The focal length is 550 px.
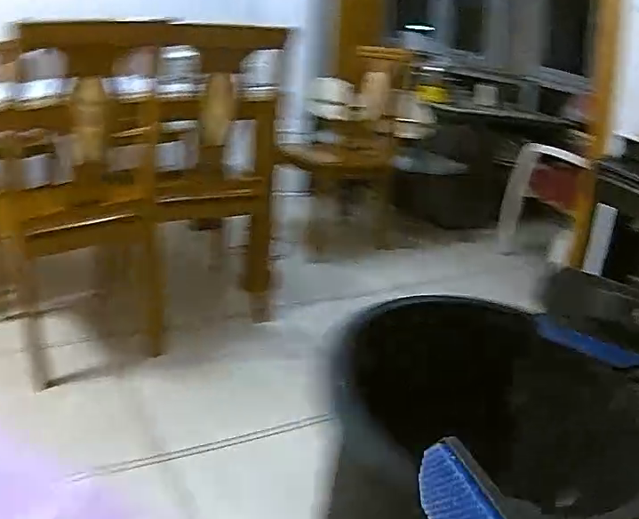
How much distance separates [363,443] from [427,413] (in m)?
0.221

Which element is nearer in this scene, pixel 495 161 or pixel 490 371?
pixel 490 371

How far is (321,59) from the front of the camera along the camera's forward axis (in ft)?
12.412

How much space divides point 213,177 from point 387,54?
1429 millimetres

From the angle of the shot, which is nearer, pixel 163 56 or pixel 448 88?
pixel 163 56

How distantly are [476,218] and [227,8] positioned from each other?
2.189 m

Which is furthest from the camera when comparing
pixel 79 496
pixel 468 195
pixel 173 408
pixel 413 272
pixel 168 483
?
pixel 468 195

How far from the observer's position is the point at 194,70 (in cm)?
154.8

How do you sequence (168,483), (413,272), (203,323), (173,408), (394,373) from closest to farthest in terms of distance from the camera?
1. (394,373)
2. (168,483)
3. (173,408)
4. (203,323)
5. (413,272)

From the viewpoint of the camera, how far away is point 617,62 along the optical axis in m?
2.072

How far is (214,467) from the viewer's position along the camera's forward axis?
4.270 feet

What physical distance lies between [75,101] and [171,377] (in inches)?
34.68

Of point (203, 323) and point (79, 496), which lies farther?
point (203, 323)

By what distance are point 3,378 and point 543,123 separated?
3.813m

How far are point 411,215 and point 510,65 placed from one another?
8.354 feet

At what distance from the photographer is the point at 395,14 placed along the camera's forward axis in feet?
13.646

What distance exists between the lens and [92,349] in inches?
66.63

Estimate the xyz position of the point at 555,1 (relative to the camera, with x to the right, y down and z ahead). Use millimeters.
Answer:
(2451, -2528, 4683)

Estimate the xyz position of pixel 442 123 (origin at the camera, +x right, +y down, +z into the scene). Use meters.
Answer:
(0.755, -0.805, 3.184)

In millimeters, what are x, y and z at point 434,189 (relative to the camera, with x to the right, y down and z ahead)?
(709, -425, 3305)

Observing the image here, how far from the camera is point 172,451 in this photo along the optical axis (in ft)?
4.363

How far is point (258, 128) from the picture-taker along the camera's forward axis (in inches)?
73.14

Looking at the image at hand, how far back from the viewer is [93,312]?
76.08 inches
